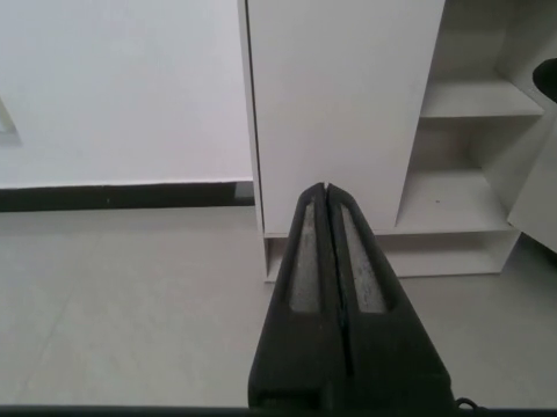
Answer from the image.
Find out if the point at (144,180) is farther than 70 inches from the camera No
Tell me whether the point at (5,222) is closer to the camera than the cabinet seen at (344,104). No
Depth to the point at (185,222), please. It's about 31.9 inches away.
